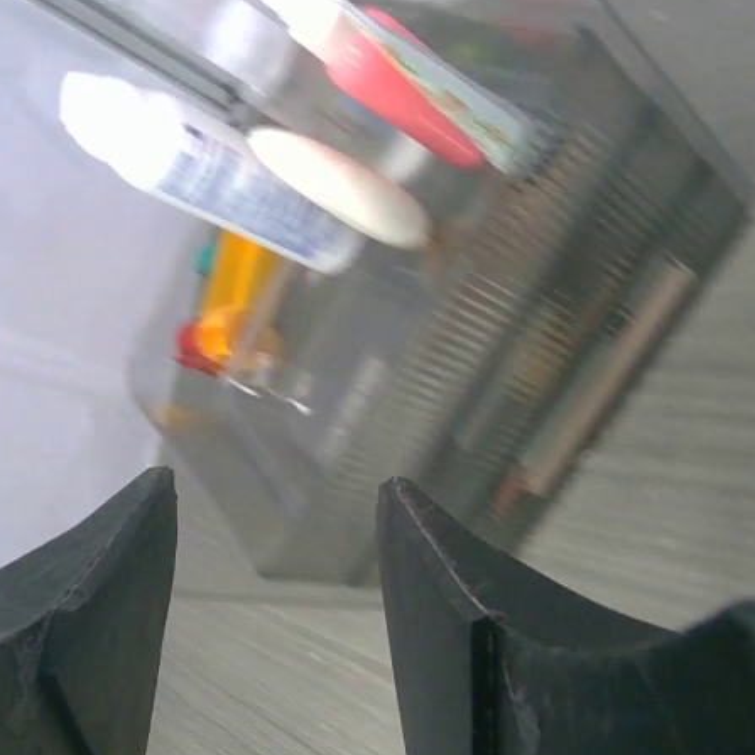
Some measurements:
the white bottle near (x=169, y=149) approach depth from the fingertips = 20.0 cm
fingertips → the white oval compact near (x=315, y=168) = 17.6 cm
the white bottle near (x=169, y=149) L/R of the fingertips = left
